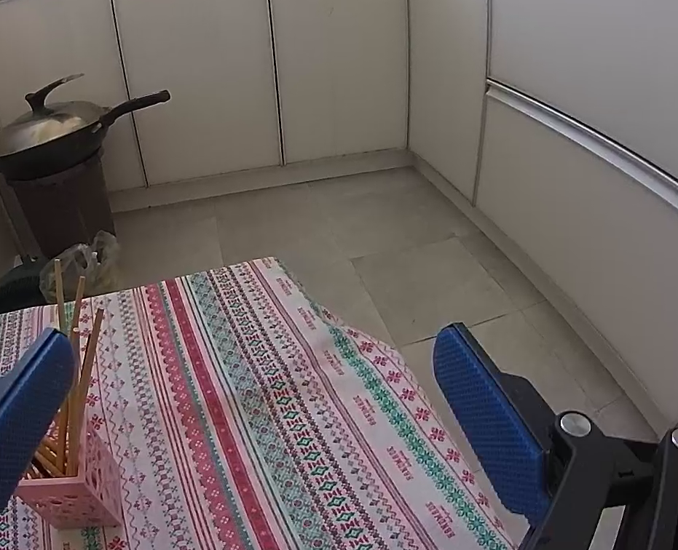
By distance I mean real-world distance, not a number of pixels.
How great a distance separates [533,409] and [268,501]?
34.5cm

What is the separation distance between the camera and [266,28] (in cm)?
102.3

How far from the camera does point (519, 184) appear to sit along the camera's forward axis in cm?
89.3

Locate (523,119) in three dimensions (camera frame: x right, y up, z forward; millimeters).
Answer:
(386, 295, 820)

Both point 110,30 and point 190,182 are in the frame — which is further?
point 190,182

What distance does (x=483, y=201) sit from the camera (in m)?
1.054

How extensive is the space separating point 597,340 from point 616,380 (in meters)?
0.093

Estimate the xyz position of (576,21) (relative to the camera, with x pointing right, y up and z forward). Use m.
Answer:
(0.424, 0.394, 0.591)

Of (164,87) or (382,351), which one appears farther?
(164,87)

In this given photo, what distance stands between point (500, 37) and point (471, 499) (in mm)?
837

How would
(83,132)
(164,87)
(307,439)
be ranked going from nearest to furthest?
1. (307,439)
2. (83,132)
3. (164,87)

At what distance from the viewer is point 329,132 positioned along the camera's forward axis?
4.157ft

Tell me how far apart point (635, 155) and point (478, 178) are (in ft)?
1.631

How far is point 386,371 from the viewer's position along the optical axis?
1.583 ft

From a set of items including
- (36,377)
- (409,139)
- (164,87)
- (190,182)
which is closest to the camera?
(36,377)

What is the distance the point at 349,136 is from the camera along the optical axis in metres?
1.295

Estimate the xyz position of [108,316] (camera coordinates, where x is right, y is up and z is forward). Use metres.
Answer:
(-0.292, -0.061, 0.524)

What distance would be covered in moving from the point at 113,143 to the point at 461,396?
1.225 metres

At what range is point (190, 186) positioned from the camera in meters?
1.236

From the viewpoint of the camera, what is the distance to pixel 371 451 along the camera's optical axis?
1.329 feet

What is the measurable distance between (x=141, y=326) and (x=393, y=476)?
1.128ft

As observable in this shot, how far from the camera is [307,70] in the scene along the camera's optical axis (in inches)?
44.37

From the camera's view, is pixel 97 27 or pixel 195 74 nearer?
pixel 97 27
